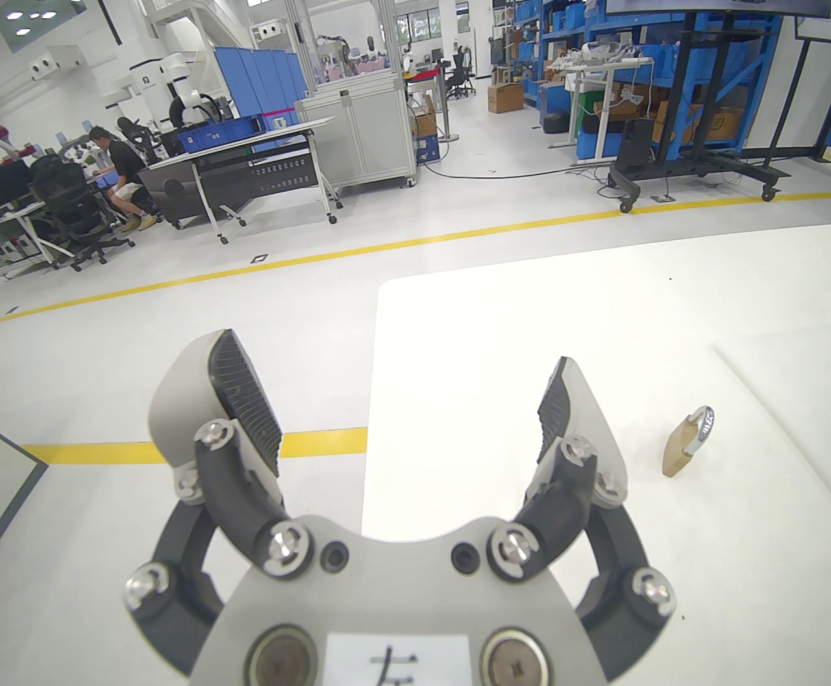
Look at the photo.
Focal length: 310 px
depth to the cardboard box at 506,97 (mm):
5535
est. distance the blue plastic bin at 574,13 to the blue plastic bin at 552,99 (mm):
948
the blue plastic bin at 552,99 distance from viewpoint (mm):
4091
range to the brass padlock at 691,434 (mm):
228
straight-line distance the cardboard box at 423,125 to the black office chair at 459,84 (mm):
4590
